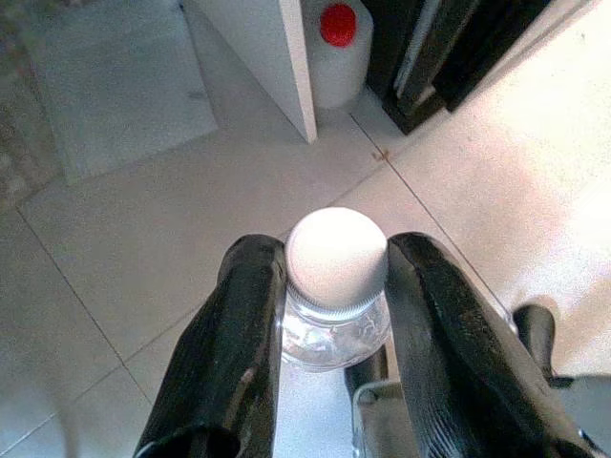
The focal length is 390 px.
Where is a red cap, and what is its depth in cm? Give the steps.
Position in the image: (338, 19)
Edge pixels: (321, 25), (355, 25)
Apparent size = 355 - 321 = 34 px
Actual size ≈ 4.0 cm
Distance from the camera = focal length * actual size / apparent size = 390 * 4.0 / 34 = 45.9 cm
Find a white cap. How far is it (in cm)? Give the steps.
Position in the image: (336, 247)
Edge pixels: (336, 207), (336, 320)
Apparent size = 320 - 207 = 113 px
Actual size ≈ 2.8 cm
Distance from the camera = focal length * actual size / apparent size = 390 * 2.8 / 113 = 9.7 cm
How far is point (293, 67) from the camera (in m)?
0.40
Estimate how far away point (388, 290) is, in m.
0.10
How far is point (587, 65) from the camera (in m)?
0.68
